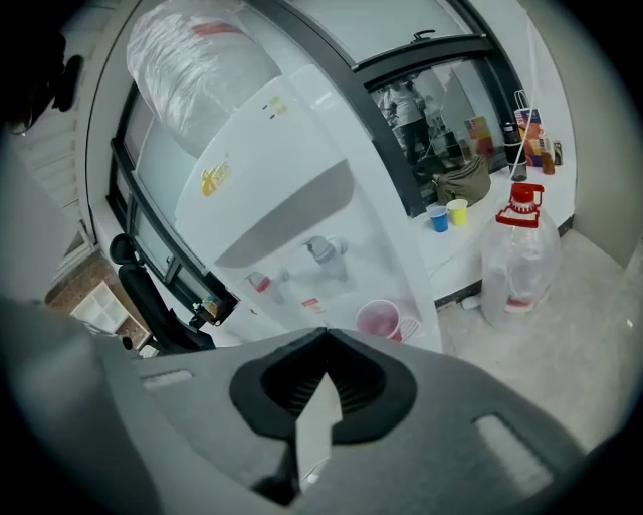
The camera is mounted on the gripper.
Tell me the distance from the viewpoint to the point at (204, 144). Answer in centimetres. 18.3
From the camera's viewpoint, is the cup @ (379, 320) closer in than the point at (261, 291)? no
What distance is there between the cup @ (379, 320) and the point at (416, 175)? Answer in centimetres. 92.0
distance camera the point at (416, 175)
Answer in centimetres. 77.2
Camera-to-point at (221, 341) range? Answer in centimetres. 123.5
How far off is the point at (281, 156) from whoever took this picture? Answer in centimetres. 12.5
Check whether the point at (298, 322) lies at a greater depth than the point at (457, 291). no
